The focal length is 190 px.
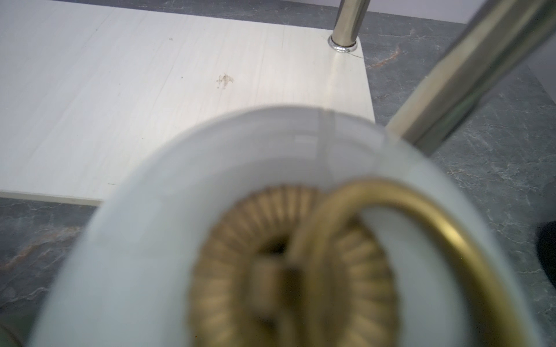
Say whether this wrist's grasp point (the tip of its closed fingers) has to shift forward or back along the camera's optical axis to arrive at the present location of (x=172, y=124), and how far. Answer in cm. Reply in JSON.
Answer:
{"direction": "forward", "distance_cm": 5.2}

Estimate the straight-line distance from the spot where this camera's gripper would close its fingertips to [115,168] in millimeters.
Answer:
127

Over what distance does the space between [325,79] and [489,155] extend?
227 mm

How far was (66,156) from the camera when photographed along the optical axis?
0.132 meters

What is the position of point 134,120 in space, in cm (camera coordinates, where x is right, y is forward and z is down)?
(-11.0, 14.8, -3.4)

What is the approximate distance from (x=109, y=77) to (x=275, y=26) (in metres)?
0.165

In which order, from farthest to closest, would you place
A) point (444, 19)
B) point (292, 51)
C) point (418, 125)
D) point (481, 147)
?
point (444, 19) > point (481, 147) > point (292, 51) > point (418, 125)

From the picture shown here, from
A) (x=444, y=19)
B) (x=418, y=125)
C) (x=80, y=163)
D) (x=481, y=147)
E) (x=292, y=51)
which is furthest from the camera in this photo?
(x=444, y=19)

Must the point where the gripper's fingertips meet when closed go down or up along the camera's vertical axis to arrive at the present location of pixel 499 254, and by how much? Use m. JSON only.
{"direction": "down", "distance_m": 0.025}

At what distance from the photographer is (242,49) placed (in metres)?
0.192

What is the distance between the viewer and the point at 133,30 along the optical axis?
0.196 meters

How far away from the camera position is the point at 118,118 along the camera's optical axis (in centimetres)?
14.7

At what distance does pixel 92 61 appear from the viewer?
17.3 cm

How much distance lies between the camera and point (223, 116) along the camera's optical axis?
155 mm

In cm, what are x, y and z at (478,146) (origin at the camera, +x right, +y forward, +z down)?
(24.6, 24.0, -2.6)

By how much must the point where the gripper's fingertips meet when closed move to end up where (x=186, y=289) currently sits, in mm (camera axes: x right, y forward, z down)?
(-48, 4, 6)

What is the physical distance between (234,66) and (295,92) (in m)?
0.062

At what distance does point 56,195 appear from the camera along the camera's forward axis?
0.121 m

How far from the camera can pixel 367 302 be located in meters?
0.070

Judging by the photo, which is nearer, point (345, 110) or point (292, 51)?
point (345, 110)

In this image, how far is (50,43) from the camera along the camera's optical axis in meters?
0.181

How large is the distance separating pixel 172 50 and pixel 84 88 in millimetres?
77

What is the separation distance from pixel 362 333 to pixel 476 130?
30.2 centimetres

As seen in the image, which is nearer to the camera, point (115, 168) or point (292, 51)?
point (115, 168)

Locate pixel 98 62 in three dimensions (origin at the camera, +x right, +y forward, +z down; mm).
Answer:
(-162, 173, -89)

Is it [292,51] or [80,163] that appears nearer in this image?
[80,163]

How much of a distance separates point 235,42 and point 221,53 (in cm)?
2.1
